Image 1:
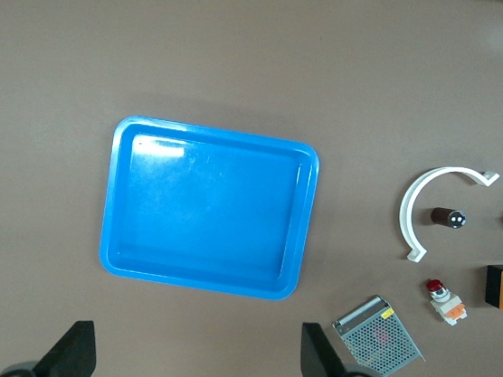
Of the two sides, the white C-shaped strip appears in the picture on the right.
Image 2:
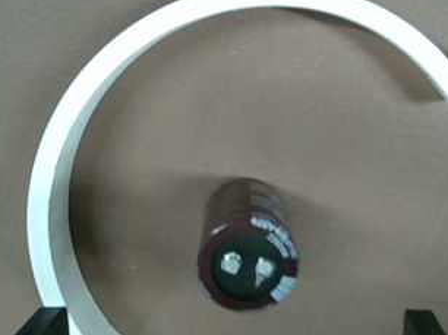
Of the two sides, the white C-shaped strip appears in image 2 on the left.
